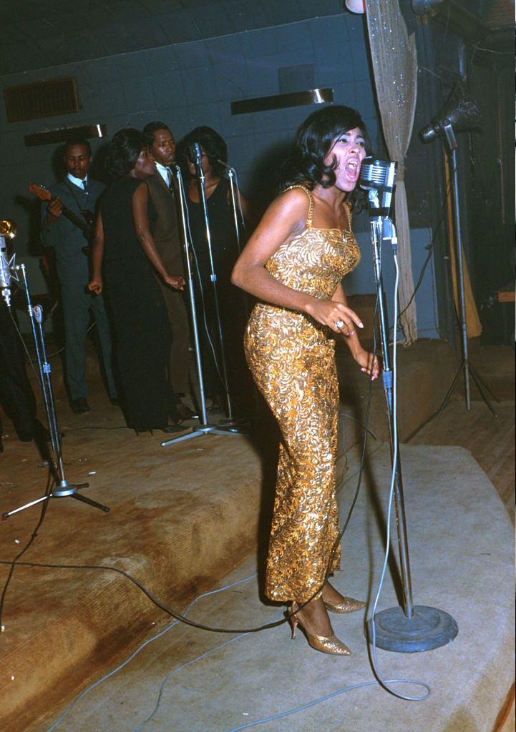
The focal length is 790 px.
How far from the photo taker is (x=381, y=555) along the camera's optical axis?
3.09 m

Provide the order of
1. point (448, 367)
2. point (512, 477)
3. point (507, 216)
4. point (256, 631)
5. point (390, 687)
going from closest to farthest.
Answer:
point (390, 687), point (256, 631), point (512, 477), point (448, 367), point (507, 216)

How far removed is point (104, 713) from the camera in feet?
7.17

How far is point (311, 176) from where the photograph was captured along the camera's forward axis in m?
2.30

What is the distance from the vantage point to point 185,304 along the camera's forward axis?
4762 millimetres

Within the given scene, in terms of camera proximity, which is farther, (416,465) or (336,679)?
(416,465)

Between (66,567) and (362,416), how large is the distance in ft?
7.38

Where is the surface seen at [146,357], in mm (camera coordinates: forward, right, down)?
(4234, -598, -48)

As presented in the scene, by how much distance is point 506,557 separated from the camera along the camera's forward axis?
2.96m

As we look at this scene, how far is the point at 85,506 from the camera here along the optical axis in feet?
10.5

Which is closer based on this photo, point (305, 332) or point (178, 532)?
point (305, 332)

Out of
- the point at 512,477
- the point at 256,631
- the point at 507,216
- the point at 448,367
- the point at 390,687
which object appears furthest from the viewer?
the point at 507,216

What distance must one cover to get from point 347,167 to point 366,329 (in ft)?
13.7

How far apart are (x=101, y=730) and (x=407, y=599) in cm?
99

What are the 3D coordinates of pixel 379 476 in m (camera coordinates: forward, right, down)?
(3.93, 0.60, 0.55)

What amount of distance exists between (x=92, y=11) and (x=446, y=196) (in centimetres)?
325

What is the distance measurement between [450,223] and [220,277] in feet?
10.0

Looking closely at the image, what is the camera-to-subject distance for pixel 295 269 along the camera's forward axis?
232 centimetres

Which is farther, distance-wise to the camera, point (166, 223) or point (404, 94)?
point (404, 94)

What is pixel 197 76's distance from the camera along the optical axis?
21.8 ft

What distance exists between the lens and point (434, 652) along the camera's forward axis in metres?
2.34

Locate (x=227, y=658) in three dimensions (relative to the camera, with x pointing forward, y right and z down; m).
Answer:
(2.45, -0.10, 0.90)

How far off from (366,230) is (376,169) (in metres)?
4.55
